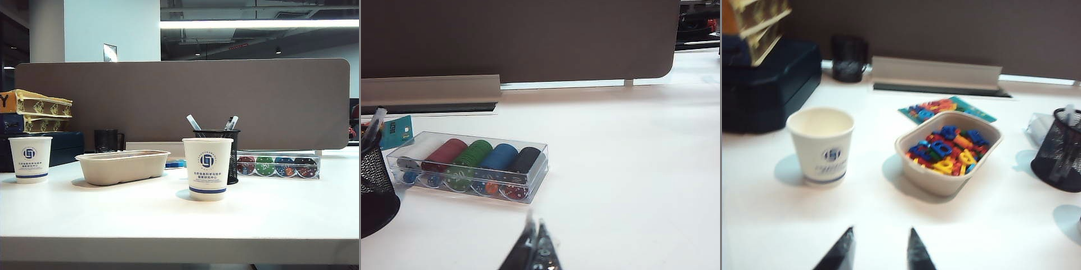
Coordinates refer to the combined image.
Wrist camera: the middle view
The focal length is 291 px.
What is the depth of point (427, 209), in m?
0.358
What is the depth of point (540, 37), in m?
0.681
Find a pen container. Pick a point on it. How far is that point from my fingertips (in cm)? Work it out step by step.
Where the fingertips would meet: pixel (535, 228), depth ≈ 9.6 cm
Pen container: pixel (370, 185), depth ≈ 31.6 cm
Ahead = object depth - fingertip depth = 31.6 - 9.6 = 22.0 cm
Right of the fingertips ≈ -19.9 cm
Down from the fingertips ≈ 4.0 cm
Distance = sqrt(ahead^2 + right^2 + down^2) = sqrt(22.0^2 + (-19.9)^2 + 4.0^2) = 29.9 cm
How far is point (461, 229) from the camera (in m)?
0.327
